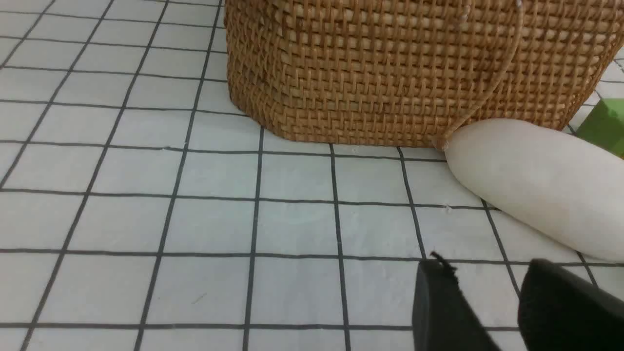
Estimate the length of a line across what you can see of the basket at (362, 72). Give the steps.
Actual span ≈ 24.6 cm
Opposite edges: (227, 74), (601, 74)
Span in the image = 601 − 227 = 374 px
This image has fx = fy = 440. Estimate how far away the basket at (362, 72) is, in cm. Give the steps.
Depth = focal length × actual span / span in the image = 440 × 24.6 / 374 = 28.9 cm
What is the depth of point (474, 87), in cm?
27.5
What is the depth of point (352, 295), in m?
0.228
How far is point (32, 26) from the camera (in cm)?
37.1
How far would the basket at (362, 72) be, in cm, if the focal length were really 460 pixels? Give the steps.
Depth = focal length × actual span / span in the image = 460 × 24.6 / 374 = 30.3 cm
